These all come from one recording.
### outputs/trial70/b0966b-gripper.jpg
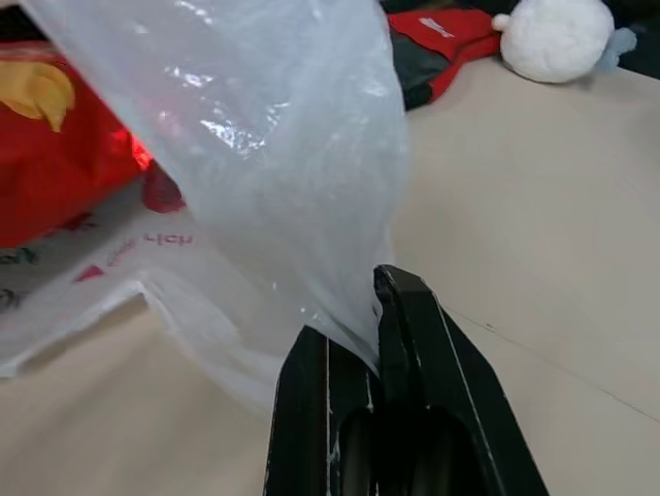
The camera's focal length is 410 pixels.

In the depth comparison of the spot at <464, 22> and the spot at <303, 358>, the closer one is the spot at <303, 358>.
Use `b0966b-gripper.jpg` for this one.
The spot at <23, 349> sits 16 cm from the camera.
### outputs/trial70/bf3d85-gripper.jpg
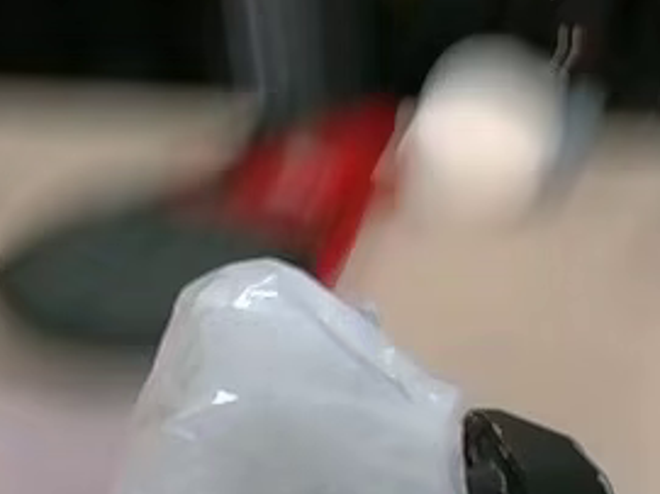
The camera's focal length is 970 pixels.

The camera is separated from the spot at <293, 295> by 9 cm.
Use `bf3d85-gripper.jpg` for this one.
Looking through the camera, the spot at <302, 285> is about 10 cm away.
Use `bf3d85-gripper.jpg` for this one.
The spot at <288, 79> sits 91 cm from the camera.
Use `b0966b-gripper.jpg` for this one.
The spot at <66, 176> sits 13 cm from the camera.
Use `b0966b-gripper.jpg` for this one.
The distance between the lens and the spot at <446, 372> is 6 cm.
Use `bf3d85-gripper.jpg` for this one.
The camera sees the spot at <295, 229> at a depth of 50 cm.
